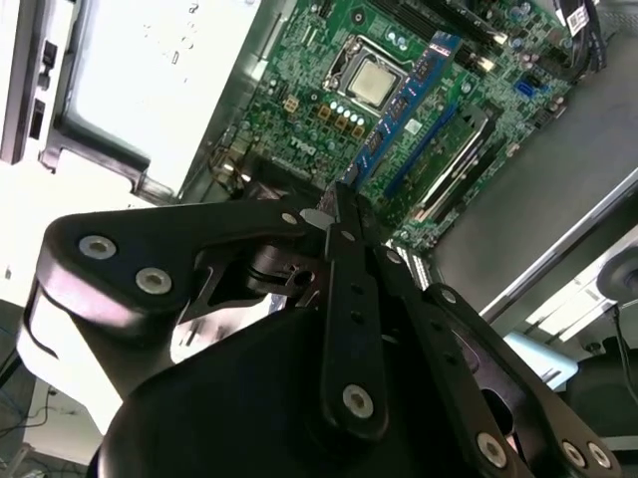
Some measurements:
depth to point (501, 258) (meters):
0.33
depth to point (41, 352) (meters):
0.08
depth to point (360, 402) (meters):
0.07
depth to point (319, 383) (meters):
0.07
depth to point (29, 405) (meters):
1.86
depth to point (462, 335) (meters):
0.11
